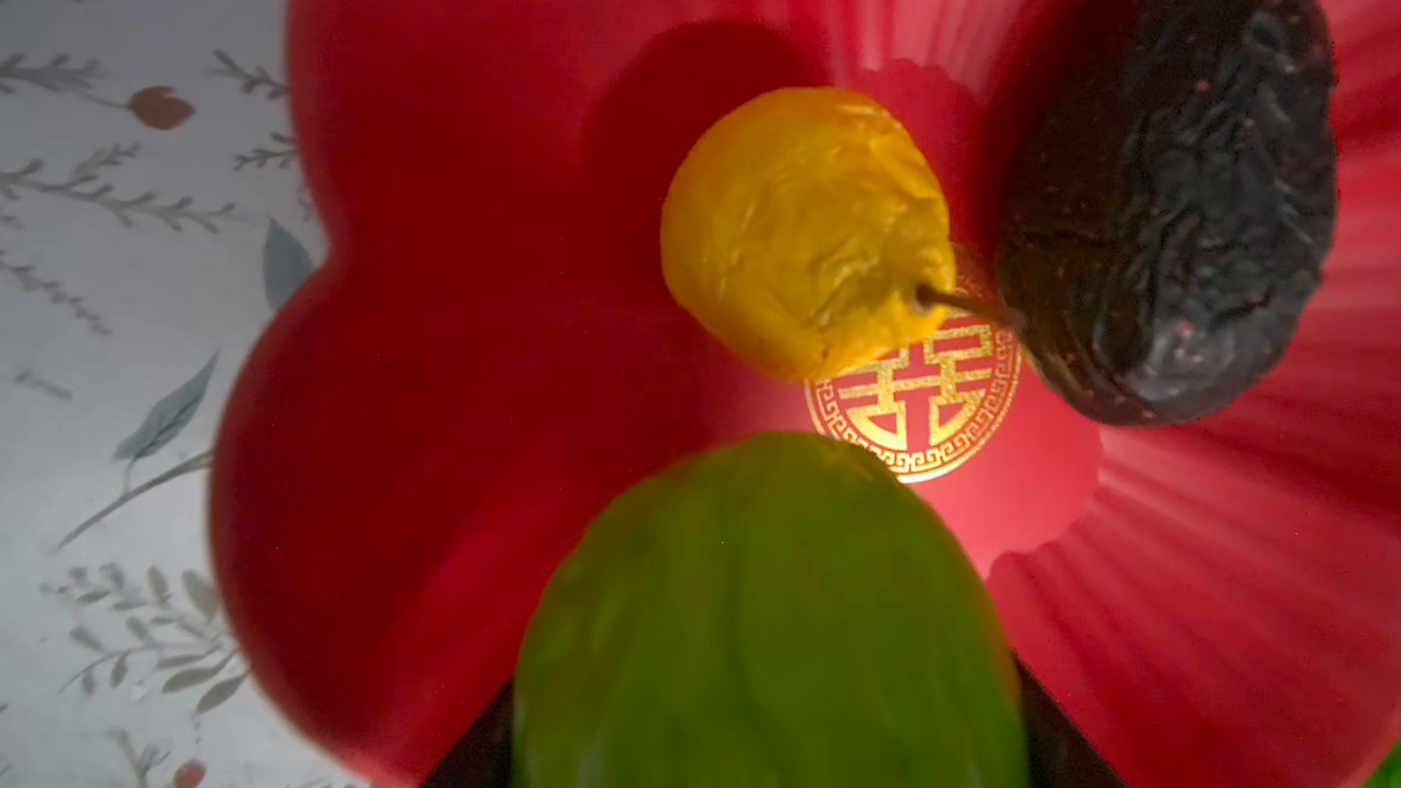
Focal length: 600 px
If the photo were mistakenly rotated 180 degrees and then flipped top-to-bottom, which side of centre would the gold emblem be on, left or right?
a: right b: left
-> b
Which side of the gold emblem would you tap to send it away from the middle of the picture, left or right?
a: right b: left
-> b
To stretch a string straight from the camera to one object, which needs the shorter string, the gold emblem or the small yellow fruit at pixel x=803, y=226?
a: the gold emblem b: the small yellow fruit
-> b
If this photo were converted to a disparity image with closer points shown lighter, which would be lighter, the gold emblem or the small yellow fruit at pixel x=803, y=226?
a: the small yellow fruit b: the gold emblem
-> a
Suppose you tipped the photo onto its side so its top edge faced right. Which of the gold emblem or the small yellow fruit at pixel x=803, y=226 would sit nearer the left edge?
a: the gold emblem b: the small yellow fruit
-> a
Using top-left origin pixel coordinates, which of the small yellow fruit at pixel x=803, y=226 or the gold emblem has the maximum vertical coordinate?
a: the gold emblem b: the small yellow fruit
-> a
